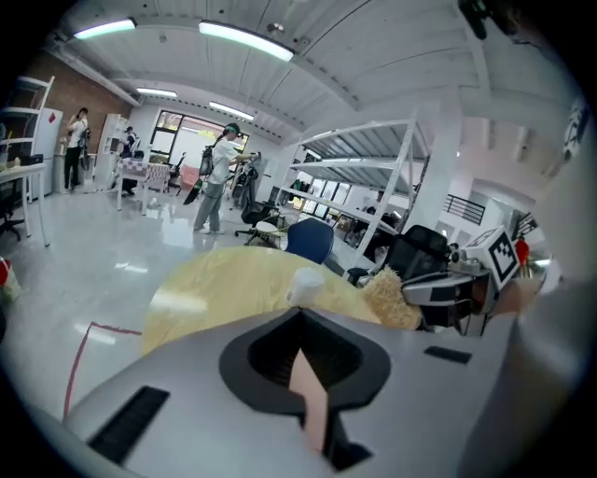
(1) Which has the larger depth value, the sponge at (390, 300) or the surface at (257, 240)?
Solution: The surface at (257, 240), by depth.
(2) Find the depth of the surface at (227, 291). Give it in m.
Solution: Close to 0.27 metres.
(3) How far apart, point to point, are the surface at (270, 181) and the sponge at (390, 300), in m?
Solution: My estimate is 5.63 metres.
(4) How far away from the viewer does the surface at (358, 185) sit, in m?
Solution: It's roughly 1.85 metres from the lens.
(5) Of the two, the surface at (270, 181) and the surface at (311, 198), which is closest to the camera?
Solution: The surface at (311, 198), by the look of it.
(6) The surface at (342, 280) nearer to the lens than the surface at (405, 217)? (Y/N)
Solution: Y.
